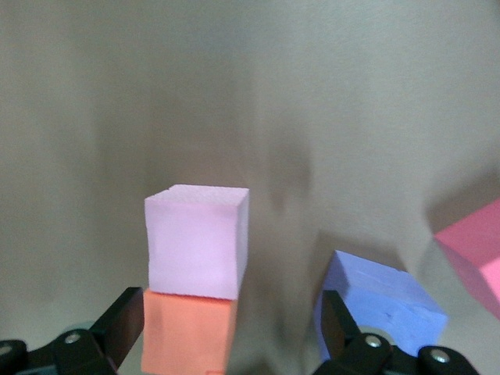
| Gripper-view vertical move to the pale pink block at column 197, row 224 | Up |
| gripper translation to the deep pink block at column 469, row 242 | Right 15 cm, up 2 cm, forward 4 cm |
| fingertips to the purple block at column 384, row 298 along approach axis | 2 cm |
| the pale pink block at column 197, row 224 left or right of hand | Left |
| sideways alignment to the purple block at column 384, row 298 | Right 9 cm |
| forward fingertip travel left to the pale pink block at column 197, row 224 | 3 cm |
